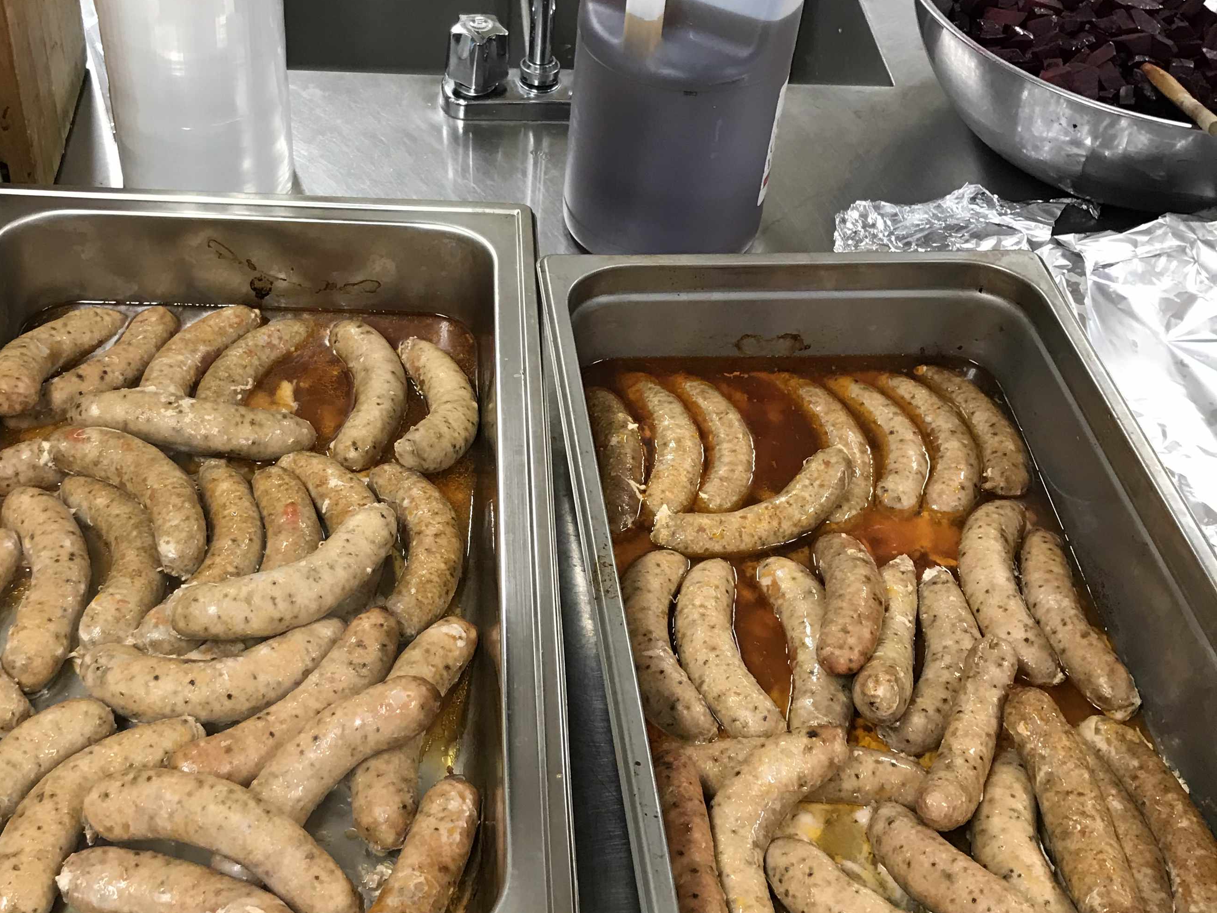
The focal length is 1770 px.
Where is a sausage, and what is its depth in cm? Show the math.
Pixel: (229, 837)
Edges: (97, 783), (362, 903)
Apparent span = √((362 − 97)² + (903 − 783)²) = 291 px
True span ≈ 14.3 cm
Depth = focal length × true span ÷ apparent span = 1770 × 14.3 ÷ 291 = 87.0 cm
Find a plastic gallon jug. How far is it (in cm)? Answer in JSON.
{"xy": [683, 45], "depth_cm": 110.1}
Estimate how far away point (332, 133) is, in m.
1.34
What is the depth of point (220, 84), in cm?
113.6
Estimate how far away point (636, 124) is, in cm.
114.4
